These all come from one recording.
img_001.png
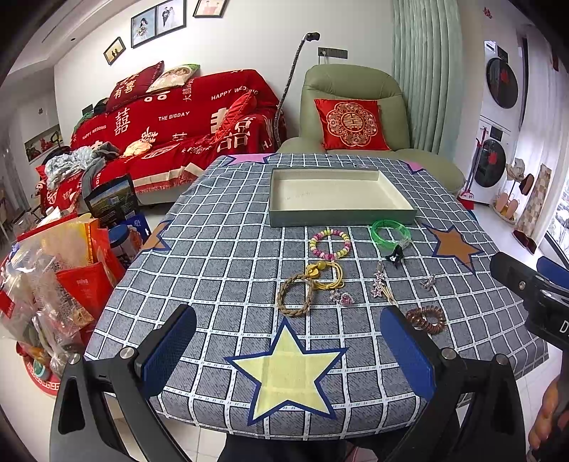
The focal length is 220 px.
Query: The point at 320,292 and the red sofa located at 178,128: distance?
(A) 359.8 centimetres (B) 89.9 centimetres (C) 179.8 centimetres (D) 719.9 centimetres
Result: (C)
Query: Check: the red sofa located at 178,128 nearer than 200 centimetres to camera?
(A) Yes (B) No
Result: (A)
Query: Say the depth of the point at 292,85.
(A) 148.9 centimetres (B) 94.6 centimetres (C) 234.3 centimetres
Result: (A)
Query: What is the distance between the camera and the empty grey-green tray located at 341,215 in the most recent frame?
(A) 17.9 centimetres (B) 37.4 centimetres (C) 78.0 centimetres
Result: (B)
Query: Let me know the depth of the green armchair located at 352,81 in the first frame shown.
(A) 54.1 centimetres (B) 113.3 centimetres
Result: (B)
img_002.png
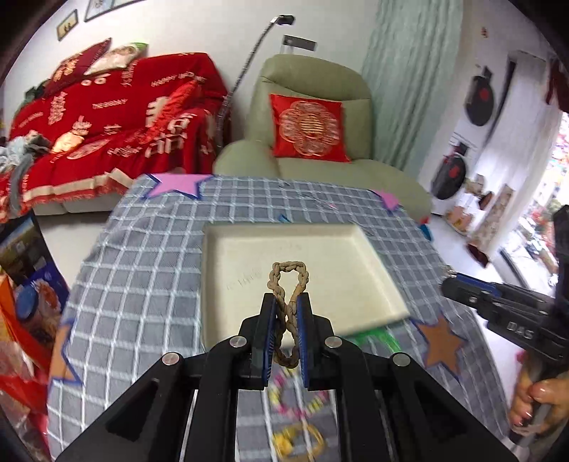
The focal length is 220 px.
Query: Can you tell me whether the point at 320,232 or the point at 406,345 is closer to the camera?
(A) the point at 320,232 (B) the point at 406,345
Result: (B)
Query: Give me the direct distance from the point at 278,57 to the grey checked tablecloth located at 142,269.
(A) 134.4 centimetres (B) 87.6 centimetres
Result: (A)
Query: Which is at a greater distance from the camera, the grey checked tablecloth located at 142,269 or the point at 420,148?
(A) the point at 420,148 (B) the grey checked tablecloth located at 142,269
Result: (A)
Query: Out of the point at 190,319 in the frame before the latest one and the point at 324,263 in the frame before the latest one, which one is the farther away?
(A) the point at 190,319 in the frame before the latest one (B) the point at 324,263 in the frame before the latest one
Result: (B)
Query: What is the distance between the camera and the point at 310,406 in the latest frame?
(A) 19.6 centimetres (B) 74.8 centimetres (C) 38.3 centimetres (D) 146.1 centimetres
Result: (A)
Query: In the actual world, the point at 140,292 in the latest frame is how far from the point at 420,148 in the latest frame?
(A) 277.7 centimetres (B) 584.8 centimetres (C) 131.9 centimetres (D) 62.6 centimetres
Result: (C)
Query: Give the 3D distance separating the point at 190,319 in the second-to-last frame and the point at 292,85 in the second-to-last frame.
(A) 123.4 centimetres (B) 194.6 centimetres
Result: (B)
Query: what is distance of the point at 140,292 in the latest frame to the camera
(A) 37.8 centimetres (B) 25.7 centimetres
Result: (B)
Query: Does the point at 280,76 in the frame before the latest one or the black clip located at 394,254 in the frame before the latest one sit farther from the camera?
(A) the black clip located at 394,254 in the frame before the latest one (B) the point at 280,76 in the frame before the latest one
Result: (B)
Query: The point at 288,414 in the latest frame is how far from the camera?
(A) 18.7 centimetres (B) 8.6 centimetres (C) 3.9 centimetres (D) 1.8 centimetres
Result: (A)
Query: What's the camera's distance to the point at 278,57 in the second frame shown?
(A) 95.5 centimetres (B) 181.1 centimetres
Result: (A)
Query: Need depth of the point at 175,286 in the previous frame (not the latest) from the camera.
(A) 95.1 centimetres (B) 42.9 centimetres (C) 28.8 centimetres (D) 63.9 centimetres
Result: (C)
